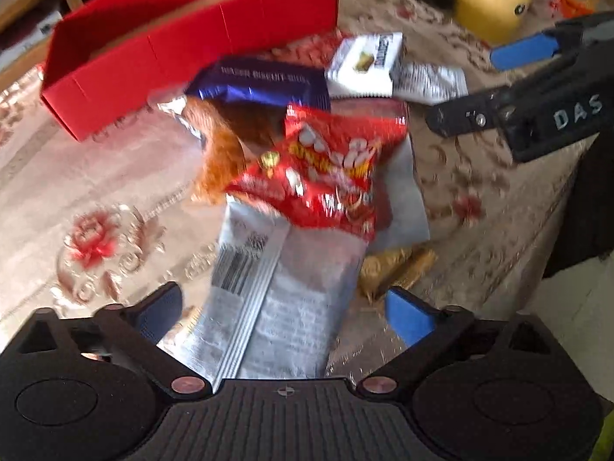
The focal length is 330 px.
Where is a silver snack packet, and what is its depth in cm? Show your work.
Location: (282, 280)
Edges: (211, 285), (337, 332)
Apparent size = sqrt((337 - 211)^2 + (332 - 285)^2) = 134 px
Real size: about 5.6 cm
Distance = focal length * real size / apparent size = 330 * 5.6 / 134 = 13.8 cm
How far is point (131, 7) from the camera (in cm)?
31.6
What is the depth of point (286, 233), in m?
0.144
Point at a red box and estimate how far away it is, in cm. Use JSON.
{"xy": [87, 92], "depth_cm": 22.2}
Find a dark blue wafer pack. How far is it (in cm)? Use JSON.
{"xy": [237, 78], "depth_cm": 22.6}
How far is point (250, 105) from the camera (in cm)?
22.6
